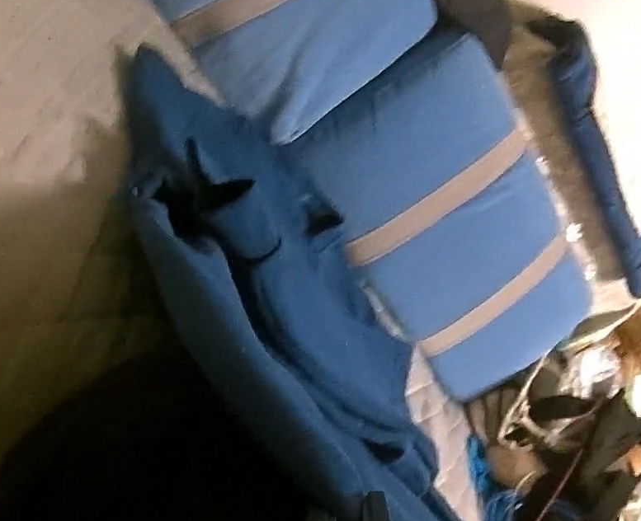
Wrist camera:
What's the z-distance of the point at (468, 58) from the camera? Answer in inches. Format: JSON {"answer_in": 30.7}
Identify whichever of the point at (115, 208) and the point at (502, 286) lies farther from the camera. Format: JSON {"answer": "point at (502, 286)"}
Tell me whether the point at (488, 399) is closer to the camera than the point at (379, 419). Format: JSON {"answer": false}
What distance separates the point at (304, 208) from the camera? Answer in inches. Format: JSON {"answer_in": 28.6}
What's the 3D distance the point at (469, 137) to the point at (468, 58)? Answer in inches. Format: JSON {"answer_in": 4.3}
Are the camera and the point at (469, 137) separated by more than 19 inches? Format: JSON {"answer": true}
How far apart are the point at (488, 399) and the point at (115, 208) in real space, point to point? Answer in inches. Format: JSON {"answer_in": 32.3}
